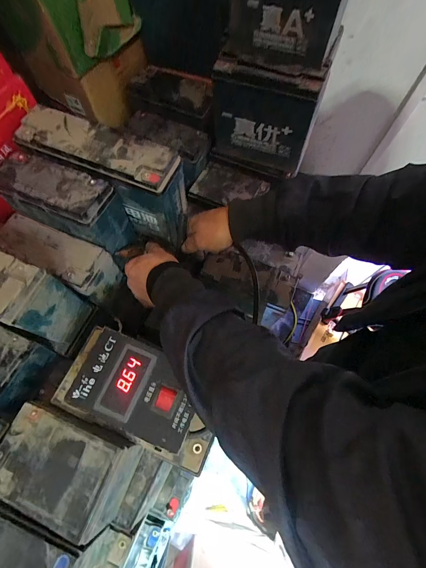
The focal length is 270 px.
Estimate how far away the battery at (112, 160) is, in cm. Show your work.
Edges: (25, 116), (185, 234)
Physical size ≈ 34.6 cm
Apparent size = √((185 − 25)² + (234 − 116)²) = 199 px
Depth = focal length × physical size / apparent size = 270 × 34.6 / 199 = 46.9 cm
